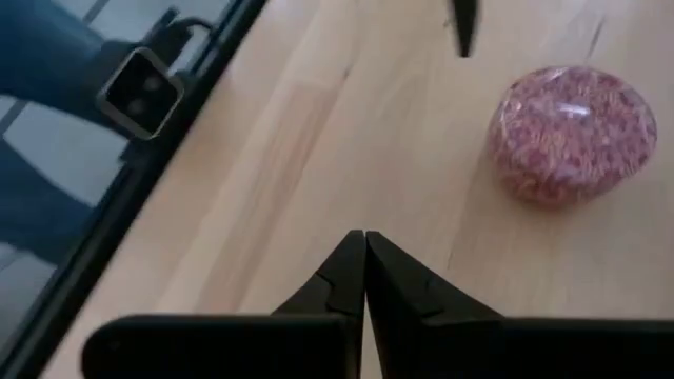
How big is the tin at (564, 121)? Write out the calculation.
True size ≈ 6.6 cm
Edge pixels: (541, 70), (599, 194)
Apparent size = √((599 − 541)² + (194 − 70)²) = 137 px
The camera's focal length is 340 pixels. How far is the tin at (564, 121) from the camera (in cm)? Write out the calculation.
Depth = focal length × true size / apparent size = 340 × 6.6 / 137 = 16.4 cm
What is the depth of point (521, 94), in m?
0.17
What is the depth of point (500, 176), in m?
0.18
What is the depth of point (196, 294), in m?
0.19
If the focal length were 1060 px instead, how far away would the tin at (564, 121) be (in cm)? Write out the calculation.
Depth = focal length × true size / apparent size = 1060 × 6.6 / 137 = 51.1 cm
